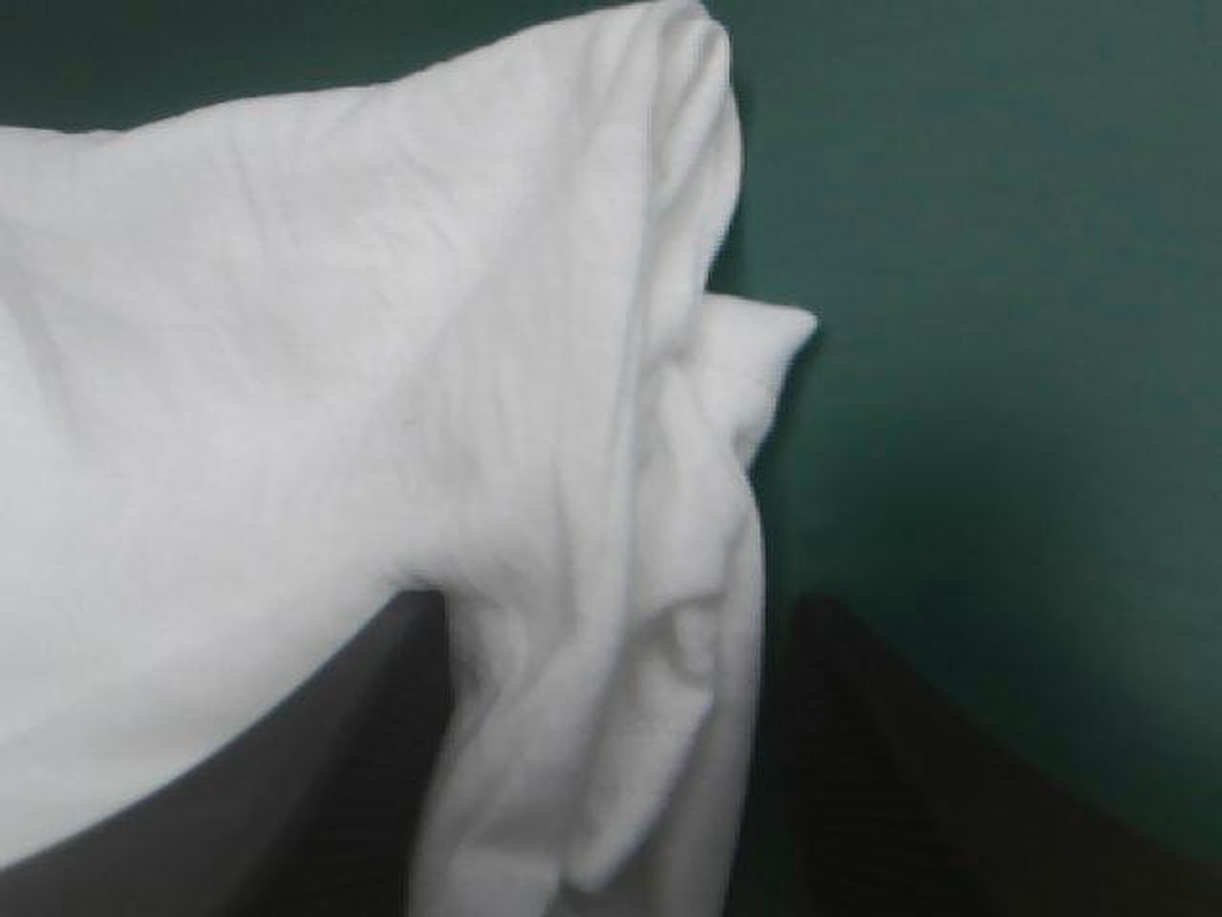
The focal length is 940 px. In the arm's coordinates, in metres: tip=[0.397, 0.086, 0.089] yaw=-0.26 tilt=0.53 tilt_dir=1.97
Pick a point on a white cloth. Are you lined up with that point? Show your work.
White cloth: pixel (346, 348)
Spot straight below the gripper: (619, 661)
Error right in the picture: about -0.046 m
Error up in the picture: about 0.043 m
Picture right, in the arm's axes = (cos(yaw), sin(yaw)) = (cos(-0.26), sin(-0.26)) = (0.966, -0.257)
Picture up, in the arm's axes = (-sin(yaw), cos(yaw)) = (0.257, 0.966)
Move = error right * picture right + error up * picture up = -0.046 * (0.966, -0.257) + 0.043 * (0.257, 0.966) = (-0.033, 0.053) m
New position = tip + move = (0.397, 0.086) + (-0.033, 0.053) = (0.364, 0.139) m
Length of the move = sqrt((-0.033)^2 + 0.053^2) = 0.062 m
Lined up (within 0.02 m)? 0.062 >= 0.02, so no
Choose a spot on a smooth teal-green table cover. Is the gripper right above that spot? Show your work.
Smooth teal-green table cover: pixel (982, 182)
Spot straight below the gripper: (619, 661)
Error right in the picture: about 0.044 m
Error up in the picture: about 0.061 m
Picture right, in the arm's axes = (cos(yaw), sin(yaw)) = (cos(-0.26), sin(-0.26)) = (0.966, -0.257)
Picture up, in the arm's axes = (-sin(yaw), cos(yaw)) = (0.257, 0.966)
Move = error right * picture right + error up * picture up = 0.044 * (0.966, -0.257) + 0.061 * (0.257, 0.966) = (0.058, 0.048) m
New position = tip + move = (0.397, 0.086) + (0.058, 0.048) = (0.455, 0.134) m
Length of the move = sqrt(0.058^2 + 0.048^2) = 0.075 m
Lined up (within 0.02 m)? 0.075 >= 0.02, so no
